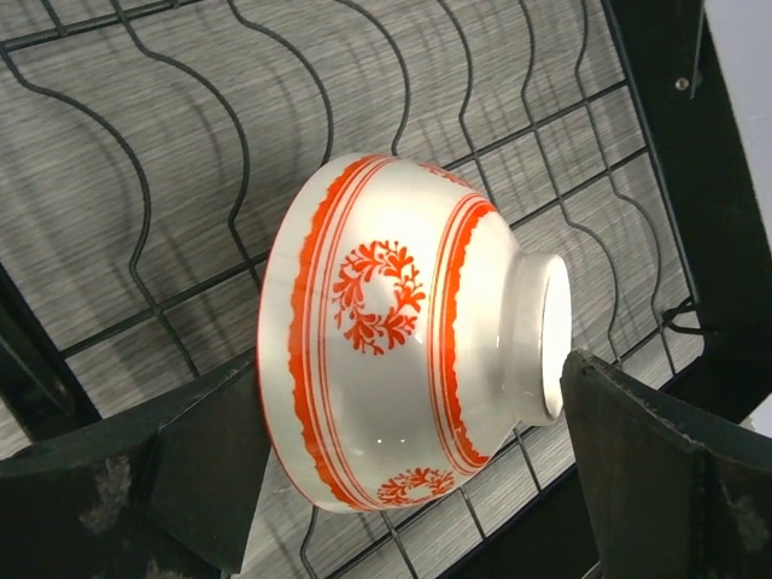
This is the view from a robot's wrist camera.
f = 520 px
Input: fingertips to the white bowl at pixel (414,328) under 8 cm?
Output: yes
